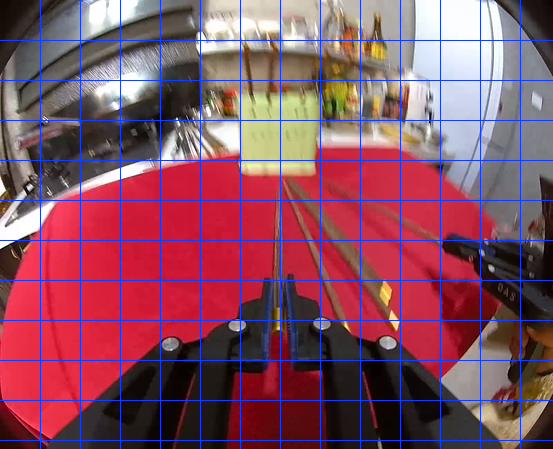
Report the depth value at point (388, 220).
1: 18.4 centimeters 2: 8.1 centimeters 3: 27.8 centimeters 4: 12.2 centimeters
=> 3
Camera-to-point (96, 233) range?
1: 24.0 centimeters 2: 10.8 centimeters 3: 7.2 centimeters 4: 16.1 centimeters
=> 1
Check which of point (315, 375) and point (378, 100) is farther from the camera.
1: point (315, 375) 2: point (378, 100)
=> 2
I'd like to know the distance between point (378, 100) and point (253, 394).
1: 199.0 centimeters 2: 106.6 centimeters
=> 2
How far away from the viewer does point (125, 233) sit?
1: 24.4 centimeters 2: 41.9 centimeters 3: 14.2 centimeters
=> 1
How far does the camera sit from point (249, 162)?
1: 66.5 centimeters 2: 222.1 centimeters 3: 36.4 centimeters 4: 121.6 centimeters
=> 3
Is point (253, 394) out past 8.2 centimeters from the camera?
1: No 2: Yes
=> 2
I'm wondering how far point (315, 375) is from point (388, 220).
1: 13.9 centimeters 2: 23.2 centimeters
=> 2
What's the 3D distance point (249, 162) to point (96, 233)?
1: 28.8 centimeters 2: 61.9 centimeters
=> 1
